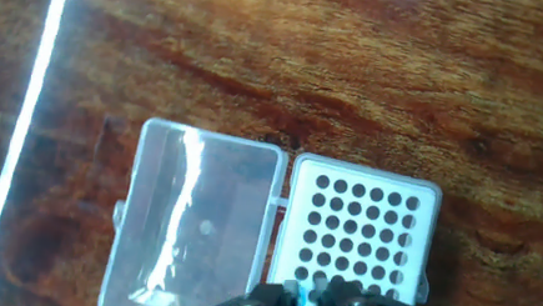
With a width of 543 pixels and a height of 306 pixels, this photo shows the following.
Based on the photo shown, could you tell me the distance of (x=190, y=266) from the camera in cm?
34.8

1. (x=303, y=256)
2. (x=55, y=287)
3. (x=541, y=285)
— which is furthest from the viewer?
(x=55, y=287)

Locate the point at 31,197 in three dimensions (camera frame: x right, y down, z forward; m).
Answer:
(-0.145, 0.027, 0.357)

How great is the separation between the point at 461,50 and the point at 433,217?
0.388ft

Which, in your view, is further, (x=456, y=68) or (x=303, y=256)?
(x=456, y=68)

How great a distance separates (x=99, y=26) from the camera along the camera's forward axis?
1.170 feet

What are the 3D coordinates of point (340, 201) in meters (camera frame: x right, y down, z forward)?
(0.035, 0.025, 0.284)

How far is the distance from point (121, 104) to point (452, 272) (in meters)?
0.226

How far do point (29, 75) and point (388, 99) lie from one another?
222mm

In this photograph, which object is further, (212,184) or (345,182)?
(212,184)

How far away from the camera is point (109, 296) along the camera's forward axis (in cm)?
35.1

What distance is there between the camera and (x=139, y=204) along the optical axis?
0.351 m

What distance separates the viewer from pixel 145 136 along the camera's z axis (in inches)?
13.85

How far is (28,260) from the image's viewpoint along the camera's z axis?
0.356 metres

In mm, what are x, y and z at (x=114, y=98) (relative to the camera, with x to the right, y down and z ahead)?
(-96, -34, 355)

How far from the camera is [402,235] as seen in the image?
0.919 ft

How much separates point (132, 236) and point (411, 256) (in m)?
0.169

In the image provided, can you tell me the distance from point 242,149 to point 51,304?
0.147 m

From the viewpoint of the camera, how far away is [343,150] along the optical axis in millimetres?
344

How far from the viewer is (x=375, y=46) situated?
0.343 metres

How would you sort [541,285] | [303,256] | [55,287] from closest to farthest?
1. [303,256]
2. [541,285]
3. [55,287]

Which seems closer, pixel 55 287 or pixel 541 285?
pixel 541 285

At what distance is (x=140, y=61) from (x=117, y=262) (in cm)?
12.3
